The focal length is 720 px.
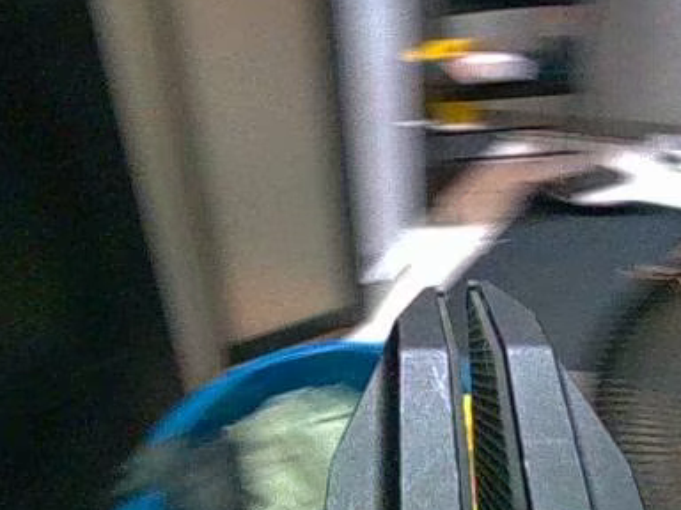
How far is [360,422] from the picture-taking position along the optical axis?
0.082m

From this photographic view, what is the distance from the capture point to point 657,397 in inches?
25.34

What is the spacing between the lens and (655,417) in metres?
0.645

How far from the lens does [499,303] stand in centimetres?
10.0

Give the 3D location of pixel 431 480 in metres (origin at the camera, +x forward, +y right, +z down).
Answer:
(0.074, 0.009, 0.023)

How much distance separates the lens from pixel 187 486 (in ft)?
1.914

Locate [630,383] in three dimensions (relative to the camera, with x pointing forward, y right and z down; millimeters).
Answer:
(657, 266, 118)

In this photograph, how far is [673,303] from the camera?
24.49 inches

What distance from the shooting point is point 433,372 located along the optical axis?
0.084 meters

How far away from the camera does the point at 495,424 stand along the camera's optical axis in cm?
8.4

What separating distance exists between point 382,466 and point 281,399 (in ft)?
1.986

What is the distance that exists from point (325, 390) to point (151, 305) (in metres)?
0.200

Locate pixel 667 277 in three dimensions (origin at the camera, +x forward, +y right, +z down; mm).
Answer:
(619, 286, 19)

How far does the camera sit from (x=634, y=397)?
0.656 meters
